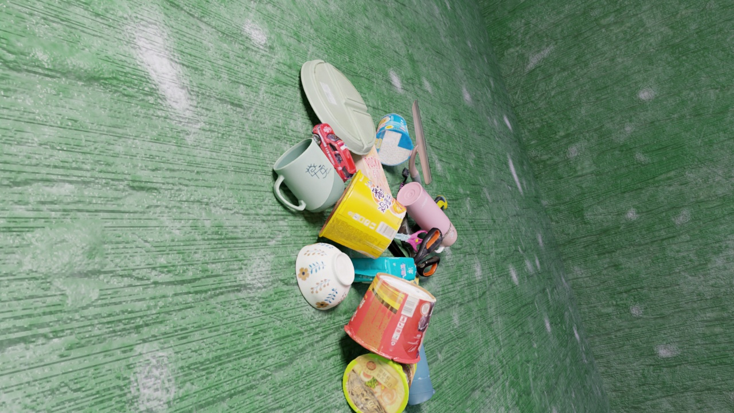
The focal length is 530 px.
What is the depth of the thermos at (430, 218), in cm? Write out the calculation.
Edges: (403, 186), (452, 244)
Real size across the view ≈ 17.9 cm
Size in pixels = √((452 - 403)² + (244 - 186)²) = 76 px
Distance from the camera = focal length · real size / size in pixels = 530 · 17.9 / 76 = 124.8 cm
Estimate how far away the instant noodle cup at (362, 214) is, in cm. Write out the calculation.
Edges: (361, 171), (320, 237)
Real size across the view ≈ 13.7 cm
Size in pixels = √((361 - 320)² + (237 - 171)²) = 78 px
Distance from the camera = focal length · real size / size in pixels = 530 · 13.7 / 78 = 93.1 cm
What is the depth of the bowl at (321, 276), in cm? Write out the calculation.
Edges: (324, 242), (324, 310)
Real size across the view ≈ 11.3 cm
Size in pixels = 310 - 242 = 68 px
Distance from the camera = focal length · real size / size in pixels = 530 · 11.3 / 68 = 88.1 cm
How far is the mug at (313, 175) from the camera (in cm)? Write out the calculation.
Edges: (285, 152), (325, 209)
Real size across the view ≈ 12.0 cm
Size in pixels = √((325 - 285)² + (209 - 152)²) = 70 px
Distance from the camera = focal length · real size / size in pixels = 530 · 12.0 / 70 = 90.9 cm
